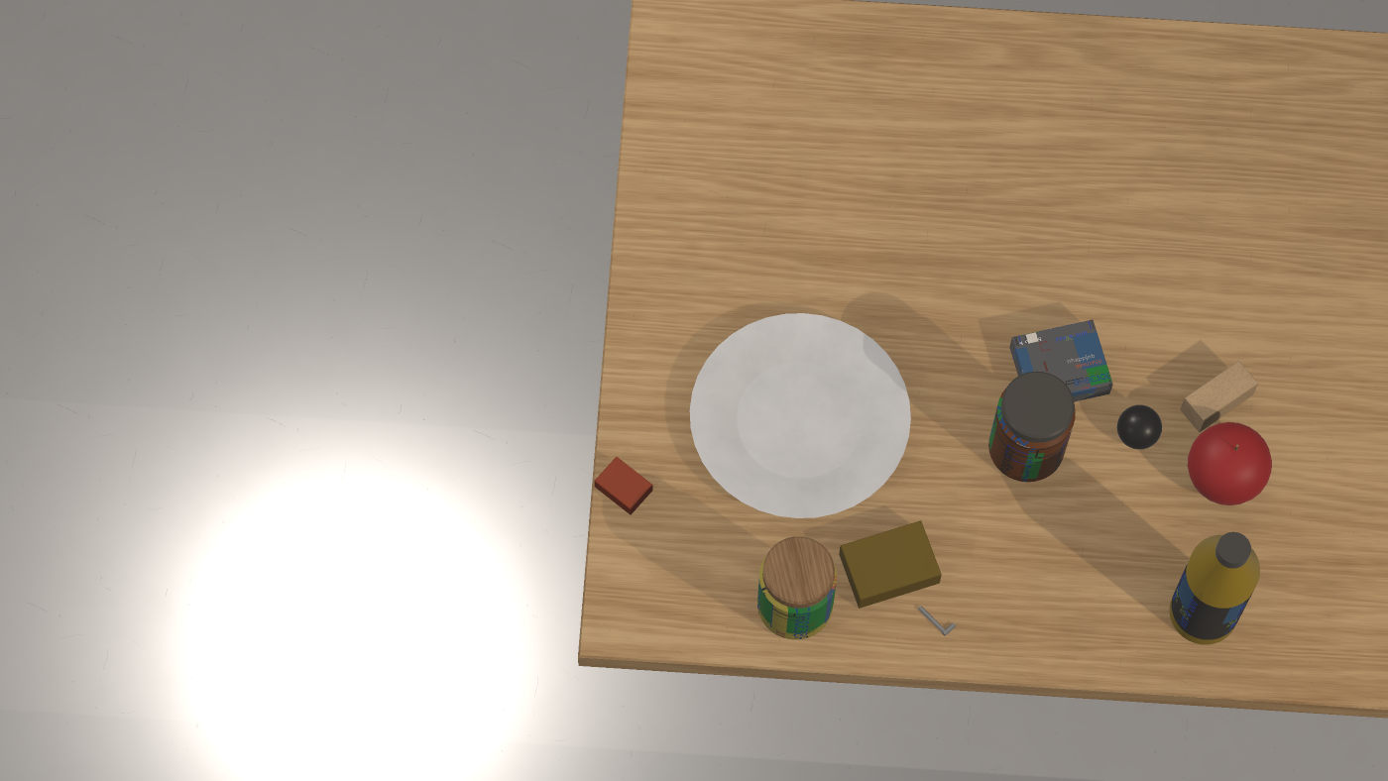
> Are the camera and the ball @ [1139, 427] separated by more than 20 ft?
no
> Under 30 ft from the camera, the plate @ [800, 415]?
yes
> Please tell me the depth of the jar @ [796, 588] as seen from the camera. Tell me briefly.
Roughly 9.7 ft.
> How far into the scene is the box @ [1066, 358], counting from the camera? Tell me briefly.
It's about 10.3 ft away.
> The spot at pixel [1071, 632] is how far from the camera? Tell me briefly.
10.0 ft, roughly.
